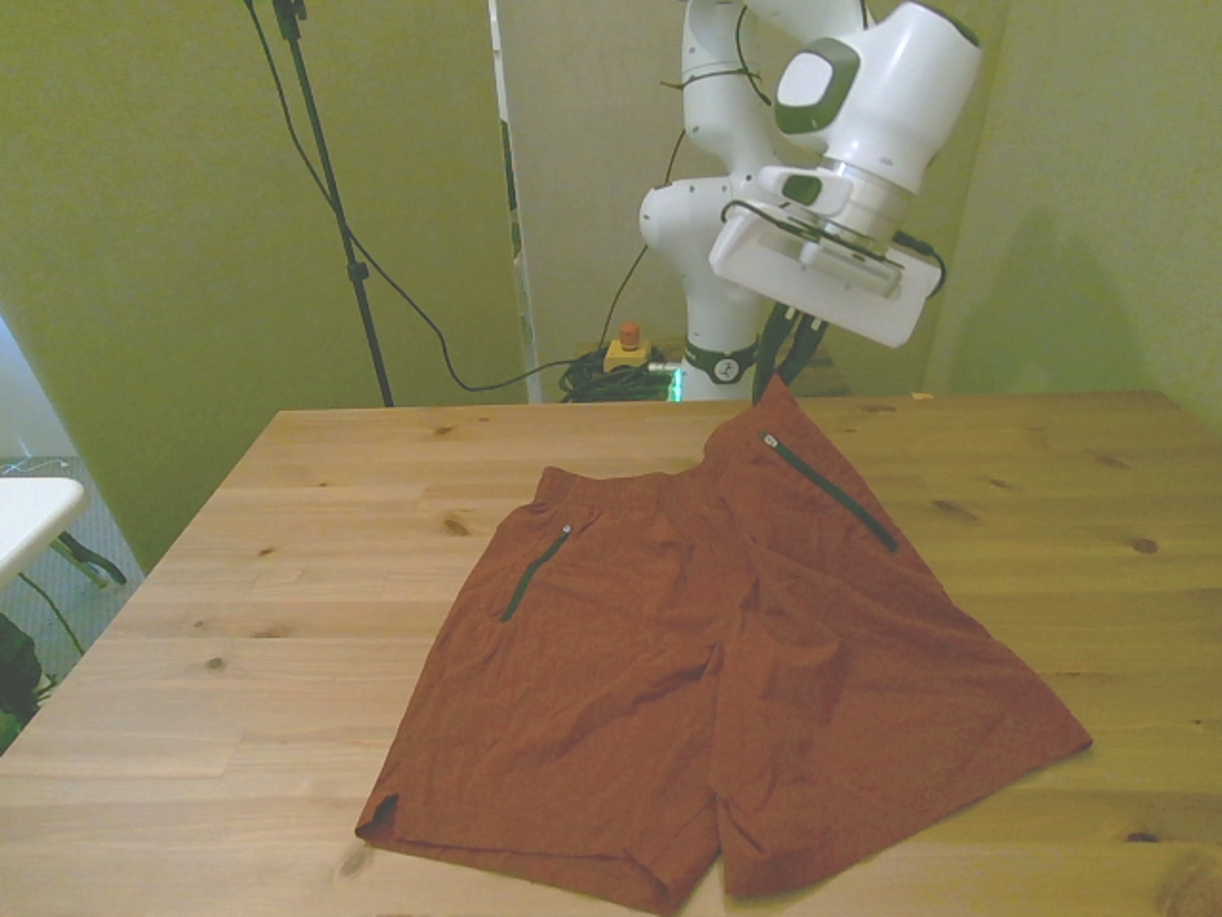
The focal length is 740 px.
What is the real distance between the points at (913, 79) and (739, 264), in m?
0.193
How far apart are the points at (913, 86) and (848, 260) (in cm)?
14.3
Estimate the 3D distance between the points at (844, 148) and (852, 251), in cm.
8.5
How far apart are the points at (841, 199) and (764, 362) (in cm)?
16.3
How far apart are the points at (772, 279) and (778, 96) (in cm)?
17.7
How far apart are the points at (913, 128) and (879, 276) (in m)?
0.126
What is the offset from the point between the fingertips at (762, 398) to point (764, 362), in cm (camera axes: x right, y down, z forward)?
-0.2, -3.4, -1.8
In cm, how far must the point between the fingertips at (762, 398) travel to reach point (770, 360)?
4.4
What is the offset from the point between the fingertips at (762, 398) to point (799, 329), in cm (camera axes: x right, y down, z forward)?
2.6, -6.1, -4.0
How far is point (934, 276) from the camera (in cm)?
68.8
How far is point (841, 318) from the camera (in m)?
0.688
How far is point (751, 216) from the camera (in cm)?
64.3
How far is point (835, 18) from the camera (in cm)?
78.1
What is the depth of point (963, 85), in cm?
59.1
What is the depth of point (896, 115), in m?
0.597
